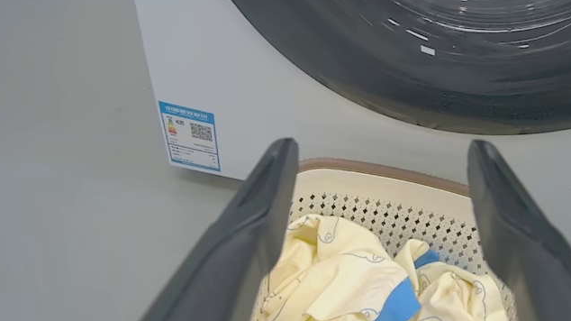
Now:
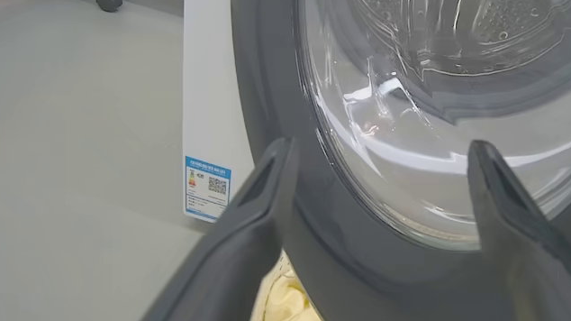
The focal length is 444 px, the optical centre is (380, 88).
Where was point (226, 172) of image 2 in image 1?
[209, 116]
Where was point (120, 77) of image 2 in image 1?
[88, 15]
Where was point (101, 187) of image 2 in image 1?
[76, 139]
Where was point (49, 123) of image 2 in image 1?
[13, 73]
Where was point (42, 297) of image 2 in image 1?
[21, 268]
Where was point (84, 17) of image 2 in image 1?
out of view
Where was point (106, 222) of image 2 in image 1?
[86, 178]
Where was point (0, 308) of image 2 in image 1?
out of view
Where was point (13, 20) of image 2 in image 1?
out of view
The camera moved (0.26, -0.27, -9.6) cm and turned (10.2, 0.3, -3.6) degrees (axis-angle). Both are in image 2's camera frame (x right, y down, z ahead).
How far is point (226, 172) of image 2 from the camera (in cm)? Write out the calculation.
Same point in image 1: (209, 116)
Lens distortion: small
Without the rotation = (209, 116) rotated by (-10.2, -0.3, 3.6) degrees = (198, 186)
Parallax in x = 198 - 226 = -28 px
Pixels from centre = 198 - 380 = -182 px
Depth = (focal length × move right - pixels from centre × move ahead) / parallax = (444 × 0.26 - (-182) × (-9.6)) / (-28) = (115.44 - 1747.2) / (-28) = -1631.76 / (-28) = 58.3 cm
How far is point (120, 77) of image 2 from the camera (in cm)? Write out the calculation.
Same point in image 1: (88, 15)
Lens distortion: small
Without the rotation = (88, 15) rotated by (-10.2, -0.3, 3.6) degrees = (92, 77)
Parallax in x = 92 - 120 = -28 px
Pixels from centre = 92 - 380 = -288 px
Depth = (focal length × move right - pixels from centre × move ahead) / parallax = (444 × 0.26 - (-288) × (-9.6)) / (-28) = (115.44 - 2764.8) / (-28) = -2649.36 / (-28) = 94.6 cm
